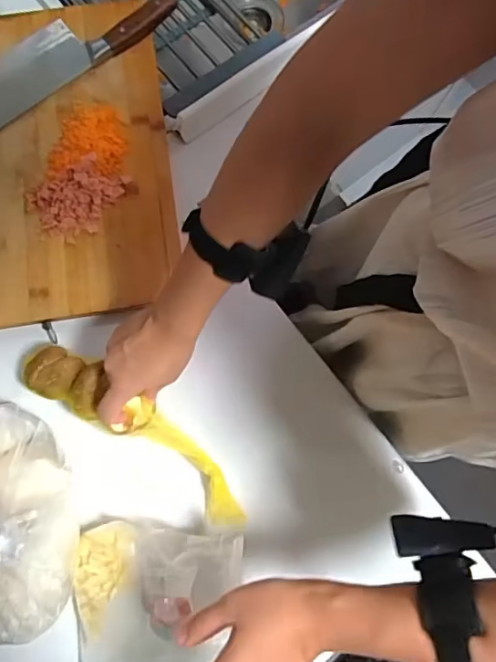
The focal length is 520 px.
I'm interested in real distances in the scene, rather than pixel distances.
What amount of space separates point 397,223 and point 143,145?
0.318 metres

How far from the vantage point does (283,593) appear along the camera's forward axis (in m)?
0.409

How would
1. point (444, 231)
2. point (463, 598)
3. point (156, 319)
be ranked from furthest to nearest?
point (156, 319) > point (463, 598) > point (444, 231)

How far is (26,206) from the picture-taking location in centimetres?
57.0

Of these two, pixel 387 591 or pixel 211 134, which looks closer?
pixel 387 591

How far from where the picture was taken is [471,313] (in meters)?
0.319

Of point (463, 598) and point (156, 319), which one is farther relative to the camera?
point (156, 319)

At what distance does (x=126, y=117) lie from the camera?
0.613 m

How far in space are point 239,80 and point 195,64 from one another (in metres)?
0.187

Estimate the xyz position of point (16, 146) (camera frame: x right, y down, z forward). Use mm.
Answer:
(-280, -223, 593)

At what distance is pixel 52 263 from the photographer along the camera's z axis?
572mm

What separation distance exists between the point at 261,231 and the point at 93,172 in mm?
290

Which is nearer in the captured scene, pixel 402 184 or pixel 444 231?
pixel 444 231

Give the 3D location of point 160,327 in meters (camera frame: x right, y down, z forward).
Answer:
(-0.079, -0.004, 0.459)

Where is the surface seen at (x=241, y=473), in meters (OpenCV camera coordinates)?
(-0.008, 0.146, 0.557)

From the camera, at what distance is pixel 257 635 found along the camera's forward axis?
1.304 ft

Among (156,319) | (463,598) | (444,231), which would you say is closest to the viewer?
(444,231)

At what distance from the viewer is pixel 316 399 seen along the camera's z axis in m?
0.590

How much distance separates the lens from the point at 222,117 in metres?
0.615

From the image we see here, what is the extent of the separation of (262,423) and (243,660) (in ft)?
0.731

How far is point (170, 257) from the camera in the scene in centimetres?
59.9

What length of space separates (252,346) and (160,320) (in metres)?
0.138

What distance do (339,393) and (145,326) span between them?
248mm
